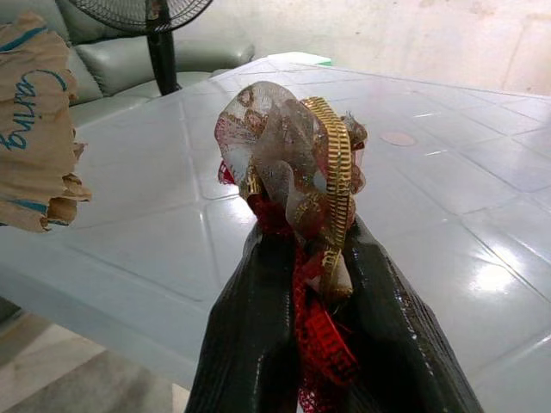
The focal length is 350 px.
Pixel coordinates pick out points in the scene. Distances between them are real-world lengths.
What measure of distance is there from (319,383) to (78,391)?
3.463 feet

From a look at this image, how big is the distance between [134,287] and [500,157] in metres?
0.436

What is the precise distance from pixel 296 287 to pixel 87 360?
3.601 ft

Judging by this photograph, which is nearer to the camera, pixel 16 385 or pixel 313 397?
pixel 313 397

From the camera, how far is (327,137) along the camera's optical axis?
0.219 feet

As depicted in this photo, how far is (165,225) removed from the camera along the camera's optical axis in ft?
0.919

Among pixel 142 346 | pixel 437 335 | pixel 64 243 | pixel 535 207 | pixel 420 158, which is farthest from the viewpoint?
pixel 420 158

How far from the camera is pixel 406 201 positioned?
0.324 metres

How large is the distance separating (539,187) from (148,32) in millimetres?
805

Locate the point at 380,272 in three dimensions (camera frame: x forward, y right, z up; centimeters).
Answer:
(6.4, 2.0, -1.3)

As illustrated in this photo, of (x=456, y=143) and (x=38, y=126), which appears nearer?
(x=38, y=126)

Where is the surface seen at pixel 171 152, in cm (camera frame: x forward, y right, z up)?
(39.9, -11.6, 5.8)

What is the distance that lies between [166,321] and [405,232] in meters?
0.194

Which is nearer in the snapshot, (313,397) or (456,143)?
(313,397)

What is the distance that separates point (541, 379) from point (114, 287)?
0.247 meters

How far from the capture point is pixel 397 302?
0.197 ft

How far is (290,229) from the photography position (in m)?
0.071

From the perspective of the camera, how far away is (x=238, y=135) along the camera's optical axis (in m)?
0.090

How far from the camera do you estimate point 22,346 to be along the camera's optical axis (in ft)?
3.189

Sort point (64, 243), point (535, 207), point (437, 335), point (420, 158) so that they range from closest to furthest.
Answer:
point (437, 335)
point (64, 243)
point (535, 207)
point (420, 158)

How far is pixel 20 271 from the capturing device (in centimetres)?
23.6

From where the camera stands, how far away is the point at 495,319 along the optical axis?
0.212 m

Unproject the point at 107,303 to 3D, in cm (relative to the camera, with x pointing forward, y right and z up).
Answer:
(21.2, -10.1, -6.1)
